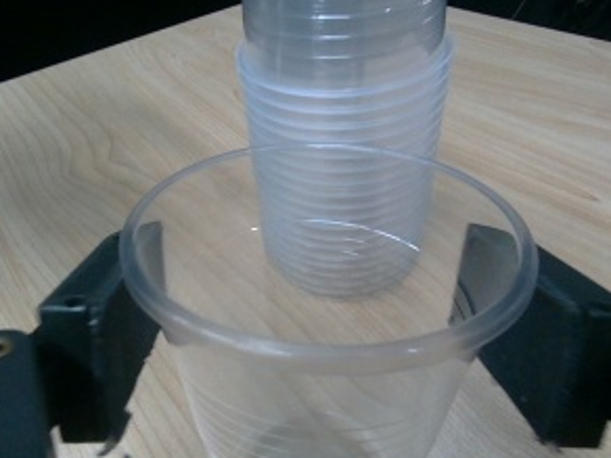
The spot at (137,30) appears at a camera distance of 56 cm.
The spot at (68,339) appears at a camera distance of 6 cm.
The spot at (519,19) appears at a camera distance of 129 cm.
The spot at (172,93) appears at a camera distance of 35 cm.
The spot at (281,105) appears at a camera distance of 14 cm.
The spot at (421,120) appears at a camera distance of 14 cm.
